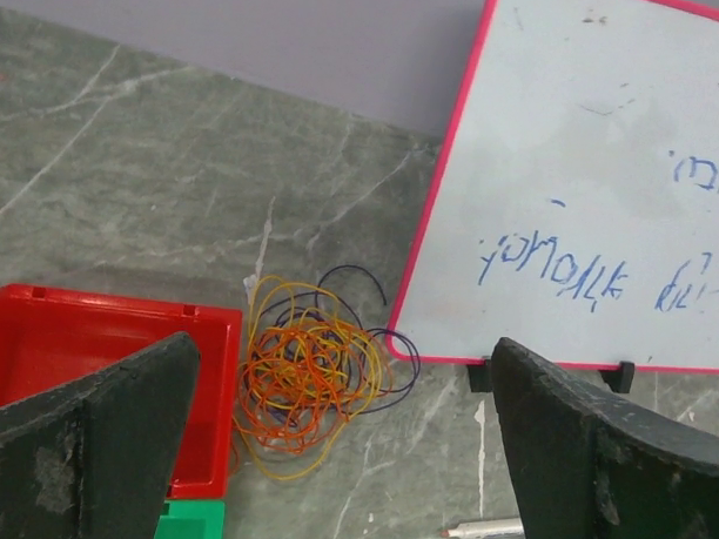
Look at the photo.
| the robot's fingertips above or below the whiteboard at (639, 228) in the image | below |
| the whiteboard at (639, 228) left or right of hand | right |
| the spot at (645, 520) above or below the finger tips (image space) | below |
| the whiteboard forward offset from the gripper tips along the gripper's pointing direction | 21.0 centimetres |
